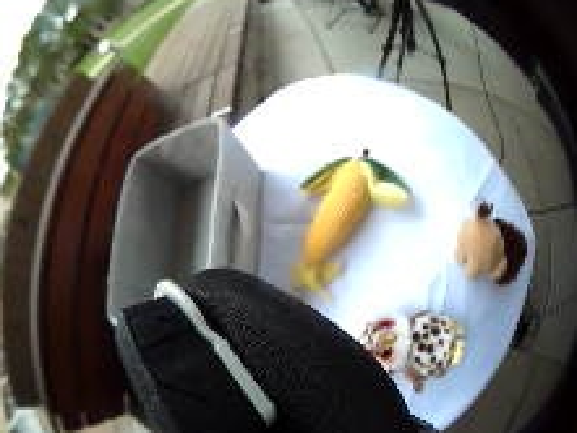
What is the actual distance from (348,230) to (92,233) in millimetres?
1126

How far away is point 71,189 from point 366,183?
4.005 feet

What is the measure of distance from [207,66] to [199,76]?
128mm

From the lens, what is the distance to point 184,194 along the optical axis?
43.7 centimetres

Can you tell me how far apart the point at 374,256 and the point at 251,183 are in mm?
233

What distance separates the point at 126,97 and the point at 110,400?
200.2 cm

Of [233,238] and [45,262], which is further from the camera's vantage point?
[45,262]

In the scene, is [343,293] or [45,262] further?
[45,262]

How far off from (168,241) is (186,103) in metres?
1.22

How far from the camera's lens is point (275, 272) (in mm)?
345

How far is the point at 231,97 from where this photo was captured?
1057mm

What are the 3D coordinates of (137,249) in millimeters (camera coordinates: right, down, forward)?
(-294, 66, 321)

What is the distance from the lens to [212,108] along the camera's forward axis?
1.07 m

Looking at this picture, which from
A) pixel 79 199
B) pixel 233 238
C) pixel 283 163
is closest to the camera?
pixel 233 238

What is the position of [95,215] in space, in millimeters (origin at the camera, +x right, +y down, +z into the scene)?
(-976, -23, 721)

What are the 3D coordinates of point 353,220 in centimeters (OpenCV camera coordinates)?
(10.3, 0.5, 33.3)

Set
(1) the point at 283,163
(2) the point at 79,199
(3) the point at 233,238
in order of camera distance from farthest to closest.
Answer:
(2) the point at 79,199 > (1) the point at 283,163 > (3) the point at 233,238

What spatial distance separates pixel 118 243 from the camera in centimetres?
28.5

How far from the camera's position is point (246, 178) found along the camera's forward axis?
0.33m

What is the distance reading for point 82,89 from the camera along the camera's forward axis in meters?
0.78

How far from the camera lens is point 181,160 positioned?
37.2 cm

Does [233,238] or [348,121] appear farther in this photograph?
[348,121]

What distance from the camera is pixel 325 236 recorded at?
1.038 ft
